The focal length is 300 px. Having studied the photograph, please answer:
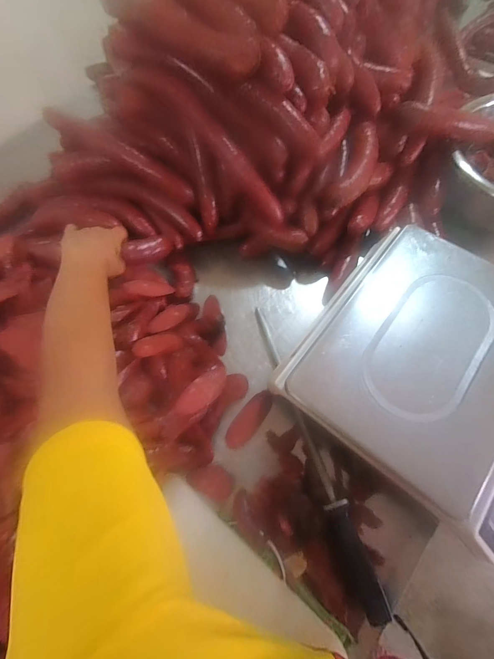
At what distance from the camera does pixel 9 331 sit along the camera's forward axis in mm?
326

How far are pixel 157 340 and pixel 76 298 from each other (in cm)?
13.5

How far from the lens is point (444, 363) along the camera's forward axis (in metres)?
0.36

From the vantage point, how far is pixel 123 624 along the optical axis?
0.418ft

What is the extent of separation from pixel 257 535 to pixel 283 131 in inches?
21.19

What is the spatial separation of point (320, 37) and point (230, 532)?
673 millimetres

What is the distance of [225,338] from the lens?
1.573ft

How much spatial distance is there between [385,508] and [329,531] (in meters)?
0.08

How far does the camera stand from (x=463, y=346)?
36.7cm

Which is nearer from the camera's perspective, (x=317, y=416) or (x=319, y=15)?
(x=317, y=416)

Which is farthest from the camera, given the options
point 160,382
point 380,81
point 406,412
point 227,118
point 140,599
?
point 380,81

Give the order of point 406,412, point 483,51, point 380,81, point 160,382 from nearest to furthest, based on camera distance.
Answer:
point 406,412 → point 160,382 → point 380,81 → point 483,51

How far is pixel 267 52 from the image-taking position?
0.39m

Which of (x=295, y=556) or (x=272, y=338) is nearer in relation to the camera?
(x=295, y=556)

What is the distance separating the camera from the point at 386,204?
504 mm

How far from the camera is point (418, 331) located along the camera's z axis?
0.38 m

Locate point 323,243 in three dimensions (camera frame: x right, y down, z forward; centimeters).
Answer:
(12.9, -14.5, 50.0)

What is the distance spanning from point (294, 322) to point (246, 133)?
0.979 ft

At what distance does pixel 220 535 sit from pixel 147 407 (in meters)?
0.18

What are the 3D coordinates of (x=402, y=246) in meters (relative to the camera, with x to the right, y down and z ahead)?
(0.233, -0.125, 0.444)

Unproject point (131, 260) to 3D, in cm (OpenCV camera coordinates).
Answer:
(-17.7, -10.7, 45.7)

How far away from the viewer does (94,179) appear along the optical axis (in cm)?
51.0

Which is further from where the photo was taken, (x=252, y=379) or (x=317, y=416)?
(x=252, y=379)
